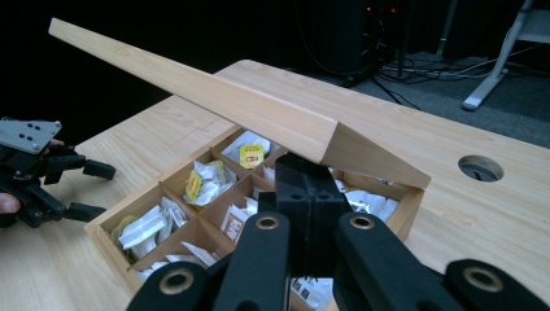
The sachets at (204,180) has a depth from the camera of 30.9 centimeters.
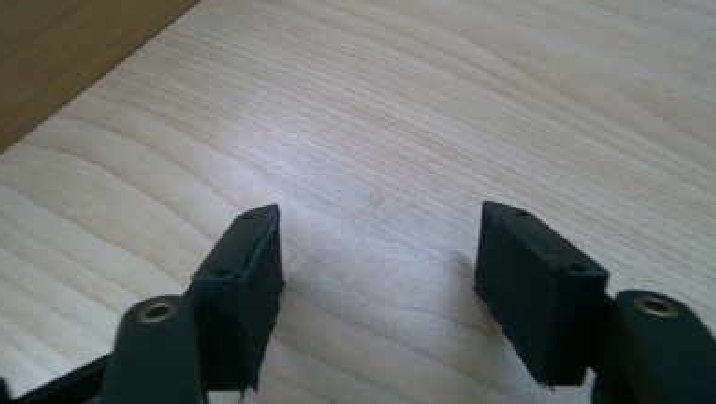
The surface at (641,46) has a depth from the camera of 15.9 centimeters.
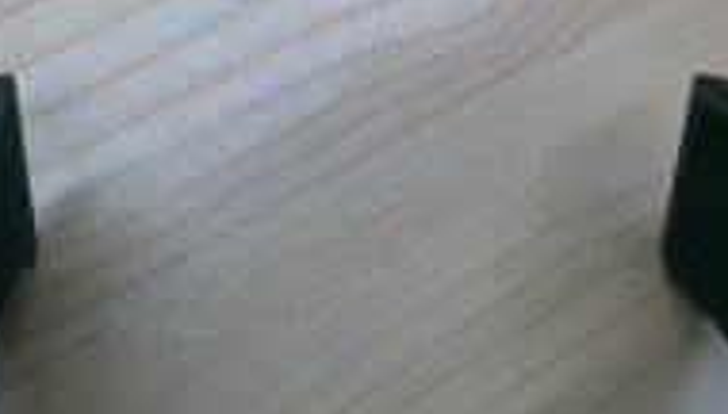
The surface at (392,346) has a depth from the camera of 9.8 centimeters.
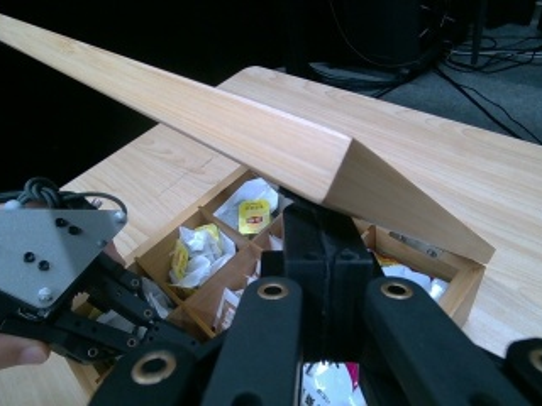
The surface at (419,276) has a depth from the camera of 24.7 centimeters.
